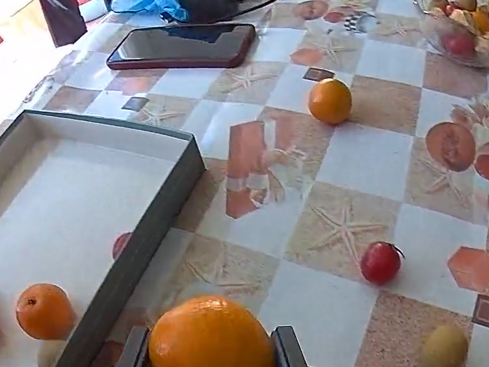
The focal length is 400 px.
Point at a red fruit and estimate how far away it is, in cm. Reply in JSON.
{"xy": [382, 261], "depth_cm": 20.8}
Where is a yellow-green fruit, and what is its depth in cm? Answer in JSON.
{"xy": [442, 352], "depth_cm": 17.2}
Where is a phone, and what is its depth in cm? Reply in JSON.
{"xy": [181, 43], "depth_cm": 39.8}
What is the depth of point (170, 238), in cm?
27.4
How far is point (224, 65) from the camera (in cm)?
36.5
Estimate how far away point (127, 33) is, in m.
0.457
